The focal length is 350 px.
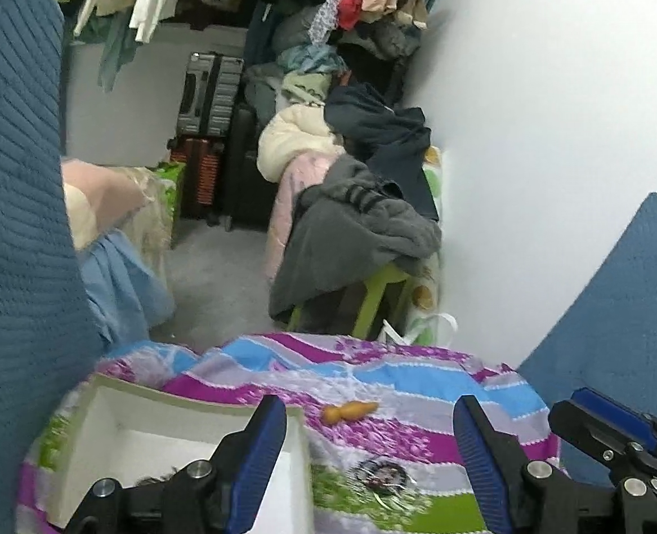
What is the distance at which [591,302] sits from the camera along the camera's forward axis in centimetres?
47.5

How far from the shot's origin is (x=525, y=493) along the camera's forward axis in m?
0.06

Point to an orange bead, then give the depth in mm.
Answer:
(351,411), 453 mm

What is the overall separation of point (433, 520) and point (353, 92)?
3.973 feet

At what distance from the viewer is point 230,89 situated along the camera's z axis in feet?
4.60

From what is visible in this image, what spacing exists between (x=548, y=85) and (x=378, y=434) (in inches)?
34.74

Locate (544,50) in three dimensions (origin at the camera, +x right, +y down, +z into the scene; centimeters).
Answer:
(54.6, -61.3, 66.9)

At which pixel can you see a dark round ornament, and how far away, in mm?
(379, 477), 387 mm

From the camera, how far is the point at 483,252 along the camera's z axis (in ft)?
2.86

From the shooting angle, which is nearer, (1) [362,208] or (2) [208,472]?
(2) [208,472]

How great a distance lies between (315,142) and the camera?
1.17 metres

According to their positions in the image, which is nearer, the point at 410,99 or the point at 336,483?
the point at 336,483

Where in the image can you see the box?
(296, 501)

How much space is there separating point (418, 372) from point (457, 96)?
1006mm

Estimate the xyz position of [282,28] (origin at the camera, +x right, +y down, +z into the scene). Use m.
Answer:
(-0.268, -1.216, 1.452)

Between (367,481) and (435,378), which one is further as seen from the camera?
(435,378)

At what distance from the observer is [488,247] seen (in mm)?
848

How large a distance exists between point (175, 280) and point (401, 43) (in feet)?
4.65

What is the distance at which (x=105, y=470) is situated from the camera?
30.2 cm

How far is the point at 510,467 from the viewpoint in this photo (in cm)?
7.0
